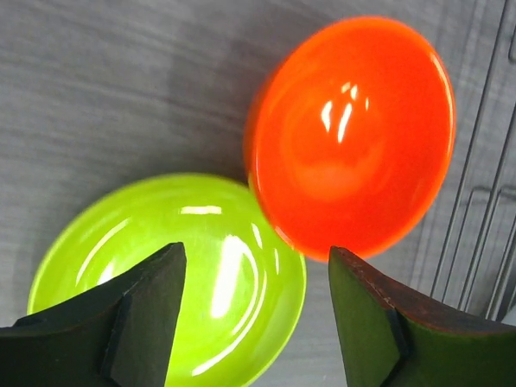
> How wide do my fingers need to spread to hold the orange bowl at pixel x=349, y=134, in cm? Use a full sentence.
The orange bowl at pixel x=349, y=134 has a width of 10.8 cm.
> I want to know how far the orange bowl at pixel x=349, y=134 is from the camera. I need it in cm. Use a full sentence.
From the lens, the orange bowl at pixel x=349, y=134 is about 20.2 cm away.
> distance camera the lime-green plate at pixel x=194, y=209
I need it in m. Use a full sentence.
From where the picture was taken, the lime-green plate at pixel x=194, y=209 is about 0.200 m away.
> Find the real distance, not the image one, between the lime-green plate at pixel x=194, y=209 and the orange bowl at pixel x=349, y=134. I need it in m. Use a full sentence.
As the crow flies, the lime-green plate at pixel x=194, y=209 to the orange bowl at pixel x=349, y=134 is 0.093 m.
